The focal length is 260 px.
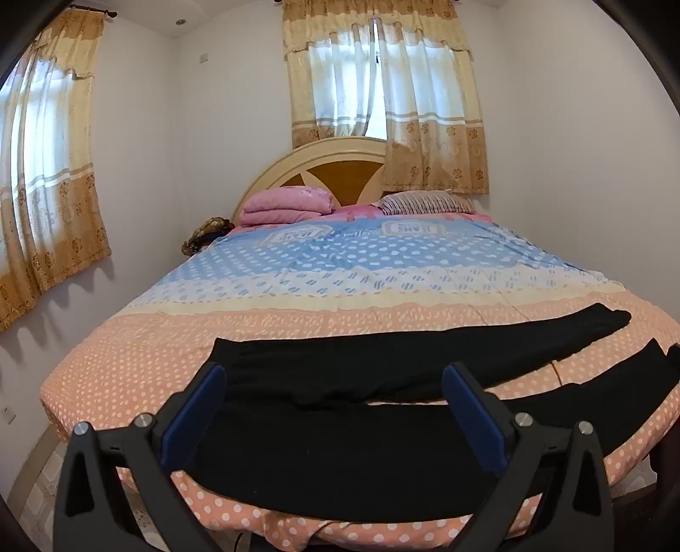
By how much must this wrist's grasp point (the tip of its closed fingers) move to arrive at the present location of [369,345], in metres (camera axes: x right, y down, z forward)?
(0.059, 0.053, 0.275)

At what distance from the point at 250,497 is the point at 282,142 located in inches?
81.91

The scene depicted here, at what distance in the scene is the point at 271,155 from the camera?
5.893 feet

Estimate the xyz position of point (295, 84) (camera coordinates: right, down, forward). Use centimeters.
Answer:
(-27.7, -155.1, 149.7)

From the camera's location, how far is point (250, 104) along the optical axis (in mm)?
1622

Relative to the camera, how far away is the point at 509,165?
1576 millimetres

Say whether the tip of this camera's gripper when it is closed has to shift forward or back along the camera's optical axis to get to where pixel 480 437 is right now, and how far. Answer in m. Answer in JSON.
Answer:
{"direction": "back", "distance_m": 0.062}

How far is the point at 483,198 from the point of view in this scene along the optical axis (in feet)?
5.728

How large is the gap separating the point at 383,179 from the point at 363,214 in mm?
432

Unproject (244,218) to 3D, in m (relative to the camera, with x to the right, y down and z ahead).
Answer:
(-0.568, -0.463, 1.568)

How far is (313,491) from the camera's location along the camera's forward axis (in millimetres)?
199

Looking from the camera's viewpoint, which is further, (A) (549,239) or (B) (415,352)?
(A) (549,239)

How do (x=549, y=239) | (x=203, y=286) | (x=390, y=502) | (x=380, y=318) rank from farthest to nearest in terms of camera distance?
1. (x=549, y=239)
2. (x=203, y=286)
3. (x=380, y=318)
4. (x=390, y=502)

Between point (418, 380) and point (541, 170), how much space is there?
233.9 cm

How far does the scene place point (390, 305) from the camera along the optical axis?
0.539 m

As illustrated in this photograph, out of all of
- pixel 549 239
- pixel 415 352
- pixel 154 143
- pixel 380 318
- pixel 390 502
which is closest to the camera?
pixel 390 502

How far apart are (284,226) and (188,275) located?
0.645m

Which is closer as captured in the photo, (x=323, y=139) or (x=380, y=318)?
(x=380, y=318)

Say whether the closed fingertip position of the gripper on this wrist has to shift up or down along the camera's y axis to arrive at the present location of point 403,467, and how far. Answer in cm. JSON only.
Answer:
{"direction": "down", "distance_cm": 14.5}

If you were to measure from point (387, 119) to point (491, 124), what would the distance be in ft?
2.901

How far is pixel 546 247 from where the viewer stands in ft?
5.631

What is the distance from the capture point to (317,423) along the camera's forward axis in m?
0.280

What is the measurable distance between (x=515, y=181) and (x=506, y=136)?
1.274ft

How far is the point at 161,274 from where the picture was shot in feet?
5.726

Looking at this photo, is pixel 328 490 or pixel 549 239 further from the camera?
pixel 549 239

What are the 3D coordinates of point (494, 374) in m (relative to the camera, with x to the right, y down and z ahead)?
(0.217, 0.113, 0.287)

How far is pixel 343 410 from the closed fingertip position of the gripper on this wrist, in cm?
19.1
